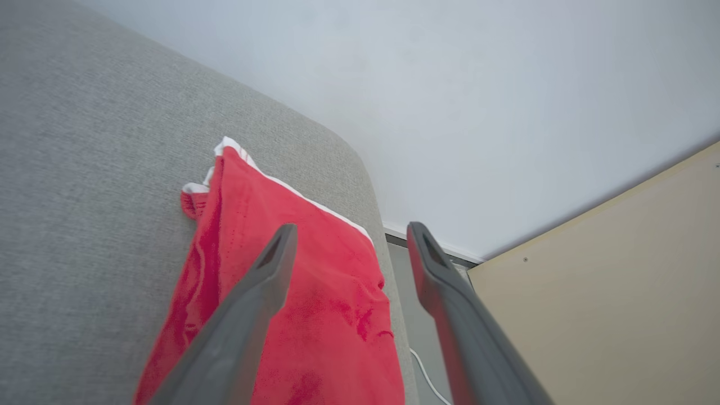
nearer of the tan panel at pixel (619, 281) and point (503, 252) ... tan panel at pixel (619, 281)
